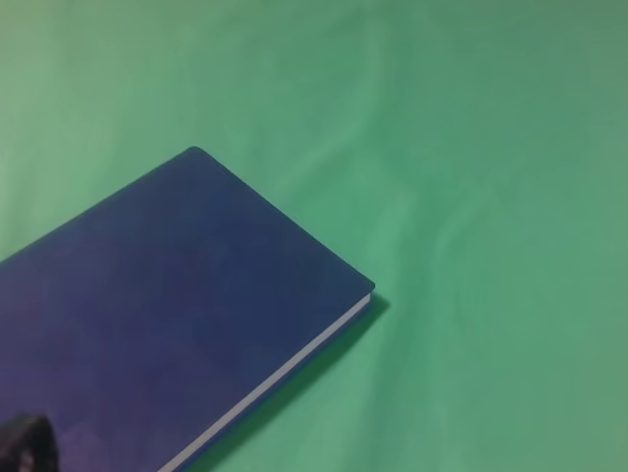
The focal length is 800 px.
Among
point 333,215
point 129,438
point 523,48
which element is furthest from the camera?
point 523,48

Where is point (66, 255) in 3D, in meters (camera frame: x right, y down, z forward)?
(-0.134, 0.010, 0.442)

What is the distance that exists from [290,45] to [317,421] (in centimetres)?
30.2

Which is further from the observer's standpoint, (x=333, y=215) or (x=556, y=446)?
(x=333, y=215)

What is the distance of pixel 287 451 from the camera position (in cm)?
38.0

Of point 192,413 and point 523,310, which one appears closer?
point 192,413

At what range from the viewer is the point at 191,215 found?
46.0cm

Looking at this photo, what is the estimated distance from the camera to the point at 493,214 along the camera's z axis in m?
0.478

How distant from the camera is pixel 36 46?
22.89 inches

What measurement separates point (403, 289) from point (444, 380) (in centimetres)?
6.0

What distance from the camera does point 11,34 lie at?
591mm

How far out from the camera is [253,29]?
598 millimetres

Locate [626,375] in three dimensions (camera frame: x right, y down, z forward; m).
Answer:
(0.159, 0.071, 0.406)

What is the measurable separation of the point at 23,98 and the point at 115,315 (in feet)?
0.679

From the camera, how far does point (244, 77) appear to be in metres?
0.562

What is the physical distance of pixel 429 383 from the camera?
1.325 feet

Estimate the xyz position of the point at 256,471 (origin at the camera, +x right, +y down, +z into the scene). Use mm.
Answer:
(-27, 109, 374)

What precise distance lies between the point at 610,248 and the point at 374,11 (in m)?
0.267

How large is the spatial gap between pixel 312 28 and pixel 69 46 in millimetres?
175

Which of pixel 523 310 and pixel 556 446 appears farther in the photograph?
pixel 523 310

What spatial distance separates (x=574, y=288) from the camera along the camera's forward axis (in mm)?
443

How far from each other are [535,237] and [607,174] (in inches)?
2.98

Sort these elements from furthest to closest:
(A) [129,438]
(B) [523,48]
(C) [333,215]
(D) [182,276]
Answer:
(B) [523,48] > (C) [333,215] > (D) [182,276] > (A) [129,438]
